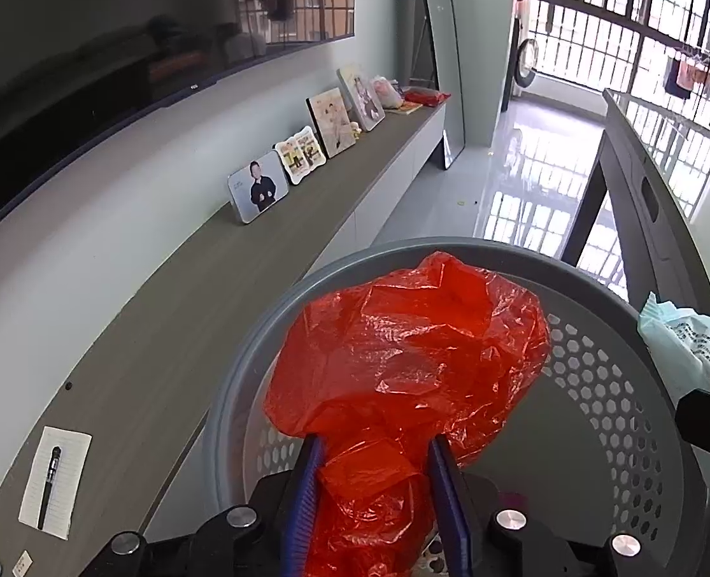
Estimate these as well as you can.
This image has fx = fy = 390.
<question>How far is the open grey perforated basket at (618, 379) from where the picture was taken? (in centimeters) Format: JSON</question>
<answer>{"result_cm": 20.9}</answer>
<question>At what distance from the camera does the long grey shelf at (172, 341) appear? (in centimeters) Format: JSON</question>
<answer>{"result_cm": 61.1}</answer>
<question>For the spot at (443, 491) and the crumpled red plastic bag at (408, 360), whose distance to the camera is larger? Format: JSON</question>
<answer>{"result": "crumpled red plastic bag at (408, 360)"}</answer>
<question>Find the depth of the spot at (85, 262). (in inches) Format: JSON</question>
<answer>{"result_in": 22.5}</answer>
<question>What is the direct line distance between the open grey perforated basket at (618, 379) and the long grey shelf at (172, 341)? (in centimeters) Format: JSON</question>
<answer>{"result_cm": 63.1}</answer>
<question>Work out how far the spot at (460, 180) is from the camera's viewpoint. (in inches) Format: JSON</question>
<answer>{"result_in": 73.1}</answer>
